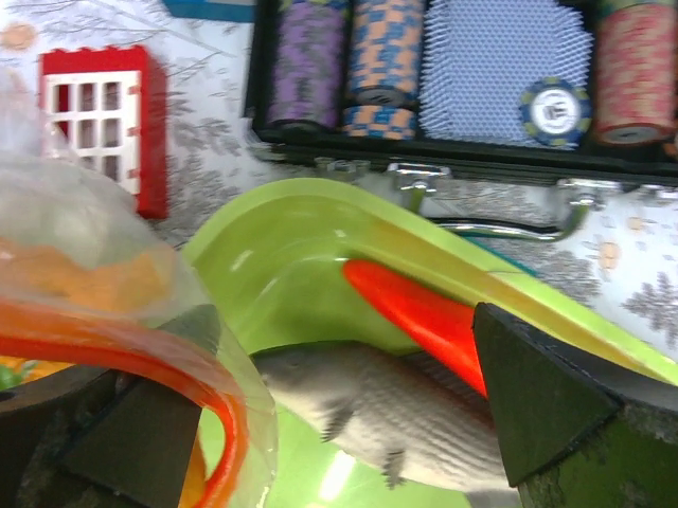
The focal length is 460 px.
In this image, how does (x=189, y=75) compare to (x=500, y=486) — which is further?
(x=189, y=75)

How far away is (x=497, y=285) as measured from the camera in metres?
0.21

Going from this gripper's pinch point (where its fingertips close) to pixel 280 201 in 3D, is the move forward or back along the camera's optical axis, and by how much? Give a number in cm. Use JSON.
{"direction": "forward", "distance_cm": 6.1}

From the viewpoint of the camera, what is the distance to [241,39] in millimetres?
300

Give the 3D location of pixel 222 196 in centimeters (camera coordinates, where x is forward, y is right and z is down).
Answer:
(29.1, -7.3, -3.6)

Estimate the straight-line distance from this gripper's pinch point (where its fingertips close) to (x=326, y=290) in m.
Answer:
0.13

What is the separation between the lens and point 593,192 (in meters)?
0.25

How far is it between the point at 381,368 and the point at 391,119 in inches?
5.27

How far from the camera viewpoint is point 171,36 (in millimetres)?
301

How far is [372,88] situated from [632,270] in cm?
19.6

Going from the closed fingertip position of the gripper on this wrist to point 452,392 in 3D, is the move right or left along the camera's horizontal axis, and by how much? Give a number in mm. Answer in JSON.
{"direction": "right", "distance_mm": 61}

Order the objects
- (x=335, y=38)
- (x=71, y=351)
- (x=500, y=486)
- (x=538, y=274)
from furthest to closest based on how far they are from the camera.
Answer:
1. (x=538, y=274)
2. (x=335, y=38)
3. (x=500, y=486)
4. (x=71, y=351)

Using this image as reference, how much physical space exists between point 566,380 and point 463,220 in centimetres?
20.2

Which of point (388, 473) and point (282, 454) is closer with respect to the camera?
point (388, 473)

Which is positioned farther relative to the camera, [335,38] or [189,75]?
[189,75]

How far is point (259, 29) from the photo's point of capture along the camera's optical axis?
0.26 metres

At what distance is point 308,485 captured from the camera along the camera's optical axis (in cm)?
27.1

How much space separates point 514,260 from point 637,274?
0.259ft

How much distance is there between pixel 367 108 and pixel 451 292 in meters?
0.11

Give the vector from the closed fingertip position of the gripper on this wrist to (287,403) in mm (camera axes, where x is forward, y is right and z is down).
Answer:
(84, -28, 57)

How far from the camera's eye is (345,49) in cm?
26.2

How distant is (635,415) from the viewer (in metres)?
0.07

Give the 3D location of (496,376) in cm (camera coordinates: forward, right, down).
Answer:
(12.6, 4.4, 3.4)

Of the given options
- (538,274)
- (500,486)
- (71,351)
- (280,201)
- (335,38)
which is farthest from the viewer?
(538,274)

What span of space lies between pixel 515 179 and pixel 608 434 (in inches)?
8.41

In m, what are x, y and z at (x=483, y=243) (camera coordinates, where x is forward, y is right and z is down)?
(0.282, 0.090, -0.006)

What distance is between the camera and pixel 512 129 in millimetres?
262
